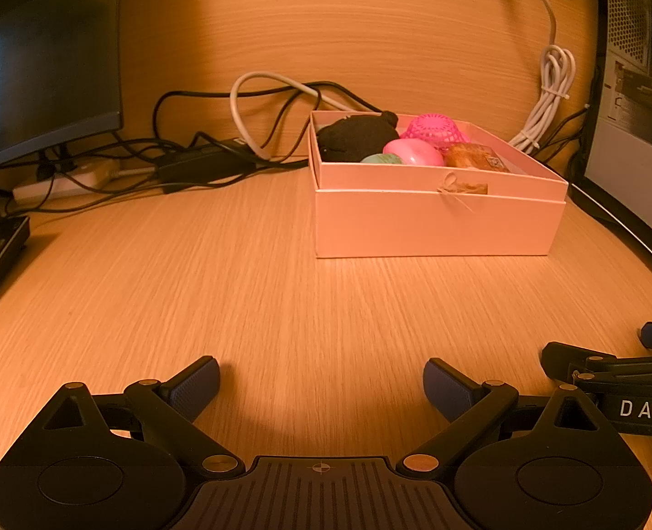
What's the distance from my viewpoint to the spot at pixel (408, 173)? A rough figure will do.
20 cm
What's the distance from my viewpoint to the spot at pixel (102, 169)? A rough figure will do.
36 cm
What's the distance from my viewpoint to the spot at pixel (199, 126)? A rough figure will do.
39 cm
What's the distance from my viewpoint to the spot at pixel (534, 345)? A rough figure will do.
17 cm
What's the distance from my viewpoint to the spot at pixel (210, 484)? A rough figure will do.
5 cm
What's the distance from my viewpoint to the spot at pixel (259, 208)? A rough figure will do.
30 cm
